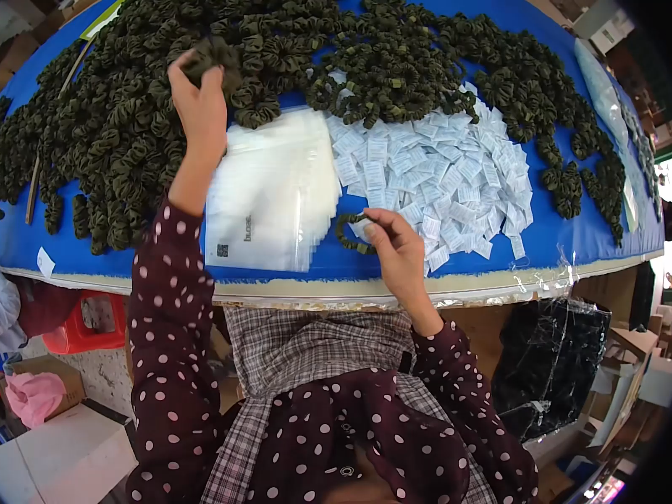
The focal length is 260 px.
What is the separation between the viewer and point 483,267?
0.442 meters

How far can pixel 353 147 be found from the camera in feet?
1.363

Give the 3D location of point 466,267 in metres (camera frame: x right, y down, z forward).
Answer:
(0.245, 0.030, 0.439)

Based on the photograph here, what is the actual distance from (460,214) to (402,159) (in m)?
0.138

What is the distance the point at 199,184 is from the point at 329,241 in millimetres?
224

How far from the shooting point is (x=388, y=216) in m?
0.341

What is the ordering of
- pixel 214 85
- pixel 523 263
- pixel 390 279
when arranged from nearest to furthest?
pixel 214 85
pixel 390 279
pixel 523 263

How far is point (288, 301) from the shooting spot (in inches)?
16.41

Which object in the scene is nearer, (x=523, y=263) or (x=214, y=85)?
(x=214, y=85)

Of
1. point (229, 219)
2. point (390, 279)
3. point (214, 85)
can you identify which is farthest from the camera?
point (229, 219)

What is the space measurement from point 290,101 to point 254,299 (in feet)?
1.219

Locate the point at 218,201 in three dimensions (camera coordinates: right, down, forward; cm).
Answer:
(-19.6, -8.5, 39.6)

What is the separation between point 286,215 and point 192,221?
177 millimetres

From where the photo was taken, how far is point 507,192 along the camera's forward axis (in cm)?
41.6

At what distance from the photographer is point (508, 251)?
0.450m

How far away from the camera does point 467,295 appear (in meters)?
0.431

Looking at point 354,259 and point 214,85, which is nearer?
point 214,85

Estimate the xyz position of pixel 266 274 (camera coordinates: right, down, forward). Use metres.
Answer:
(-0.115, 0.038, 0.416)

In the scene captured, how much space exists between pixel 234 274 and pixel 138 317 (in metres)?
0.194

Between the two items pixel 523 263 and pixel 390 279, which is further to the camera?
pixel 523 263

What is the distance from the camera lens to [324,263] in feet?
1.381

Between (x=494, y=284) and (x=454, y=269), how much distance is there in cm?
10.0

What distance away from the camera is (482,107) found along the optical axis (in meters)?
0.419
